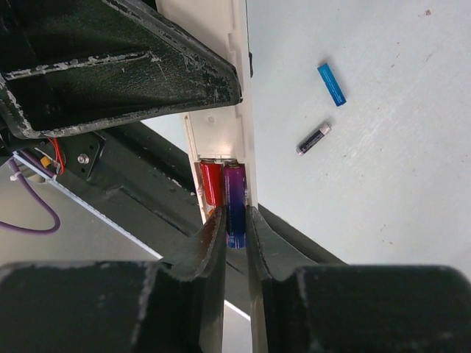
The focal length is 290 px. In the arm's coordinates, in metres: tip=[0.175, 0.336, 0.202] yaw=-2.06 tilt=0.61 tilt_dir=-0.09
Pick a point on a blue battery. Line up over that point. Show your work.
Blue battery: pixel (324, 70)
Where the gripper would land: (236, 210)
Gap right in the picture ≈ 0.040 m
Gap up in the picture ≈ 0.072 m
Picture right, in the arm's axes = (cos(yaw), sin(yaw)) = (cos(-2.06), sin(-2.06)) = (-0.470, -0.883)
Picture up, in the arm's axes = (-sin(yaw), cos(yaw)) = (0.883, -0.470)
Move = gap right · picture right + gap up · picture up = 0.040 · (-0.470, -0.883) + 0.072 · (0.883, -0.470) = (0.045, -0.069) m
New position = tip + move = (0.175, 0.336) + (0.045, -0.069) = (0.220, 0.267) m
Length of the move = √(0.045² + (-0.069)²) = 0.082 m
Already lined up (within 0.02 m)? 0.082 ≥ 0.02, so no
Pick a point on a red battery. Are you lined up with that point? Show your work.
Red battery: pixel (211, 170)
Where the gripper would land: (236, 210)
Gap right in the picture ≈ -0.009 m
Gap up in the picture ≈ 0.023 m
Picture right, in the arm's axes = (cos(yaw), sin(yaw)) = (cos(-2.06), sin(-2.06)) = (-0.470, -0.883)
Picture up, in the arm's axes = (-sin(yaw), cos(yaw)) = (0.883, -0.470)
Move = gap right · picture right + gap up · picture up = -0.009 · (-0.470, -0.883) + 0.023 · (0.883, -0.470) = (0.025, -0.003) m
New position = tip + move = (0.175, 0.336) + (0.025, -0.003) = (0.200, 0.333) m
Length of the move = √(0.025² + (-0.003)²) = 0.025 m
Lined up (within 0.02 m)? 0.025 ≥ 0.02, so no
